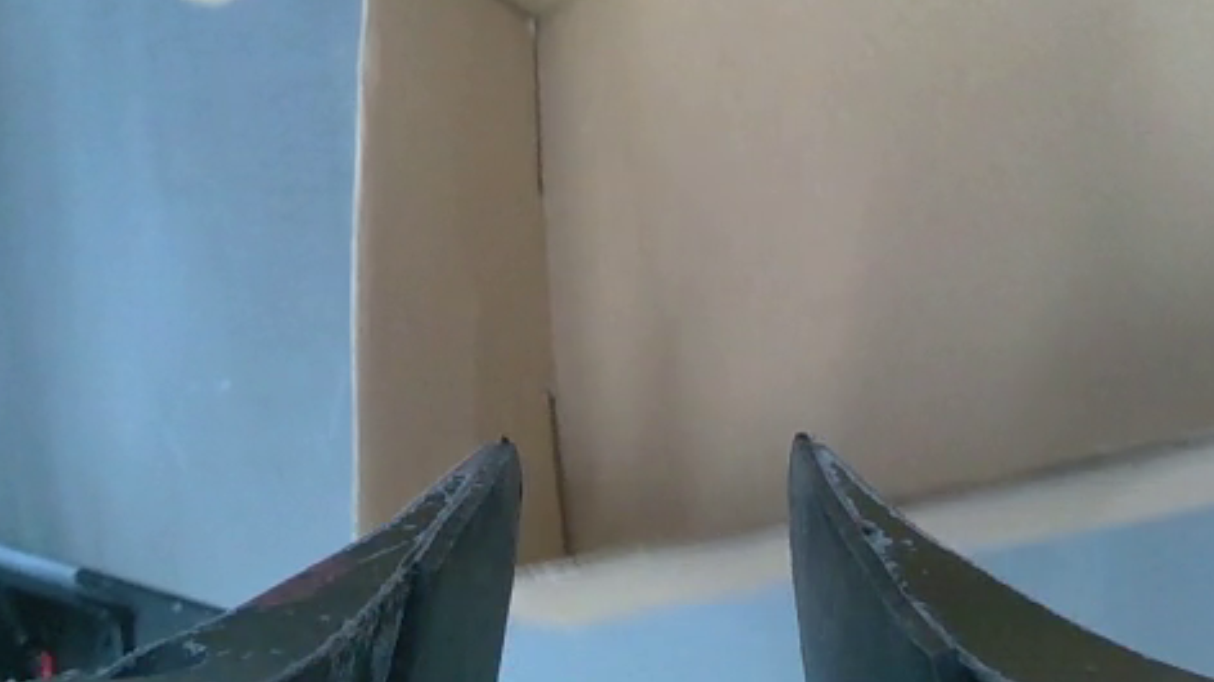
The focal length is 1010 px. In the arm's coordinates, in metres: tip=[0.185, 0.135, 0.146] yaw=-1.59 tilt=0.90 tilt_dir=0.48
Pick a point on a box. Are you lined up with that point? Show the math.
Box: at (968, 91)
Going straight down, the gripper lands at: (924, 354)
Error right in the picture ≈ 0.009 m
Error up in the picture ≈ 0.067 m
Picture right, in the arm's axes = (cos(yaw), sin(yaw)) = (cos(-1.59), sin(-1.59)) = (-0.019, -1.000)
Picture up, in the arm's axes = (-sin(yaw), cos(yaw)) = (1.000, -0.019)
Move = error right · picture right + error up · picture up = 0.009 · (-0.019, -1.000) + 0.067 · (1.000, -0.019) = (0.067, -0.010) m
Target = tip + move = (0.185, 0.135) + (0.067, -0.010) = (0.252, 0.125) m
Distance to move = √(0.067² + (-0.010)²) = 0.068 m
Lined up (within 0.02 m)? 0.068 ≥ 0.02, so no
